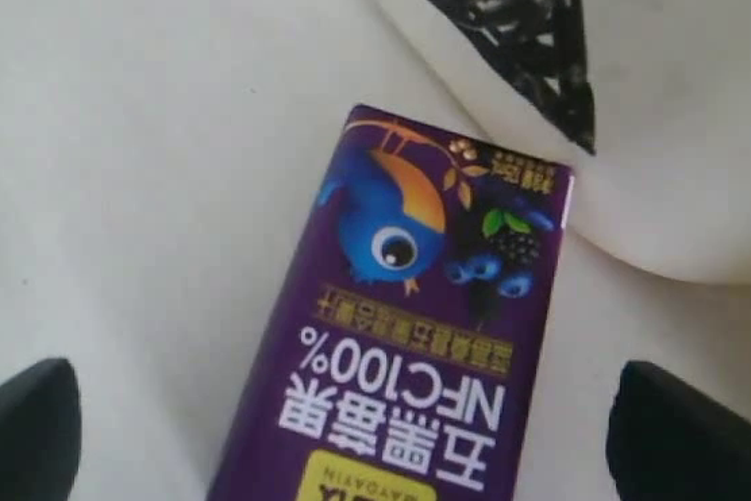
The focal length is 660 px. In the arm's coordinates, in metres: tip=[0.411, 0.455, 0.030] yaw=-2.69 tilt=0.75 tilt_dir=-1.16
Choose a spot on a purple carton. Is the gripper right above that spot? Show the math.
Purple carton: at (401, 350)
Spot straight below the gripper: (354, 403)
Offset right in the image ≈ 0.008 m
Offset up in the image ≈ 0.008 m
Image right, in the arm's axes = (cos(yaw), sin(yaw)) = (cos(-2.69), sin(-2.69)) = (-0.900, -0.436)
Image up, in the arm's axes = (-sin(yaw), cos(yaw)) = (0.436, -0.900)
Move = offset right * image right + offset up * image up = 0.008 * (-0.900, -0.436) + 0.008 * (0.436, -0.900) = (-0.004, -0.011) m
Target = tip + move = (0.411, 0.455) + (-0.004, -0.011) = (0.407, 0.444) m
Distance to move = sqrt((-0.004)^2 + (-0.011)^2) = 0.012 m
Lined up (within 0.02 m)? 0.012 < 0.02, so yes
